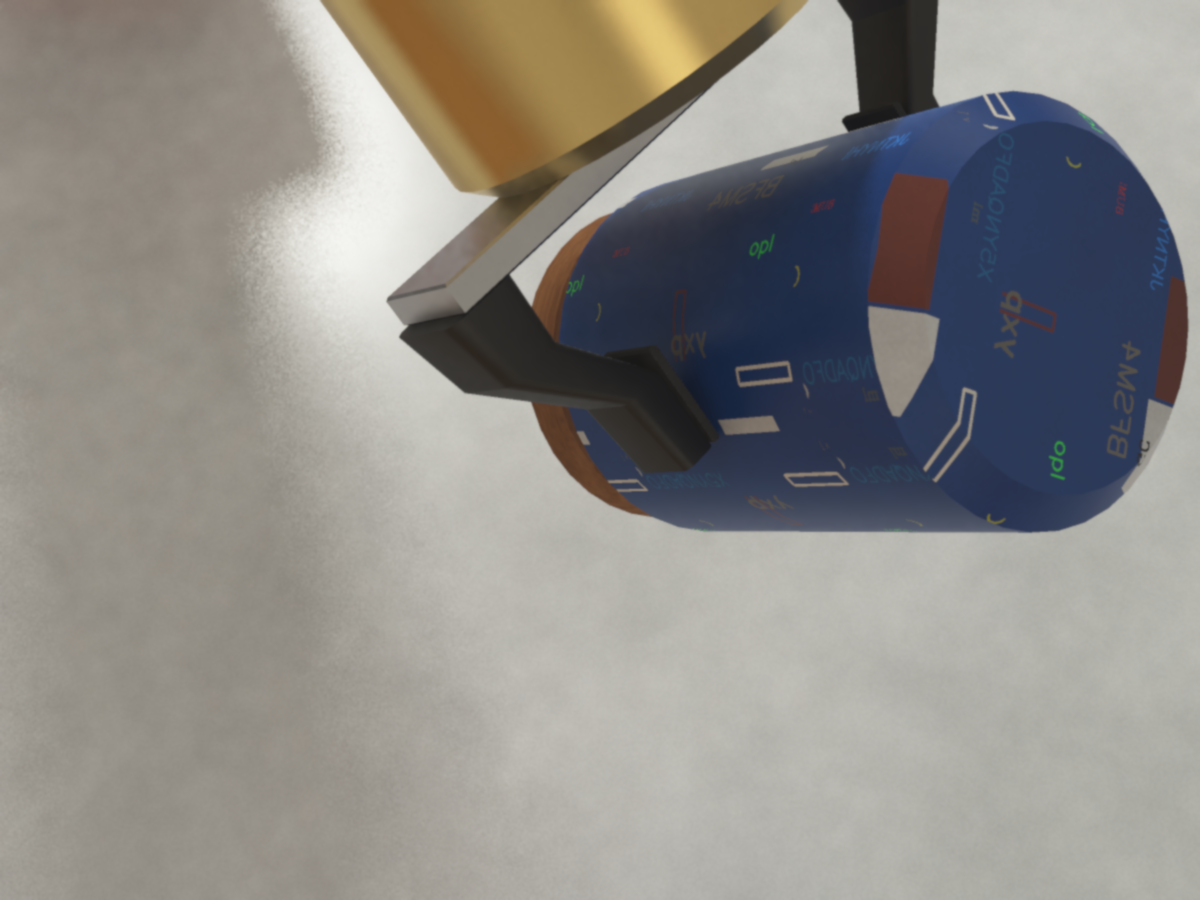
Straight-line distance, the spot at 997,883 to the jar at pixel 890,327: 256 millimeters.
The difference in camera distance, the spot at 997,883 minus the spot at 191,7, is -162 millimeters.
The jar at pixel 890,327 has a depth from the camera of 277 millimeters.
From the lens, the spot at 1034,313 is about 288 millimeters away.
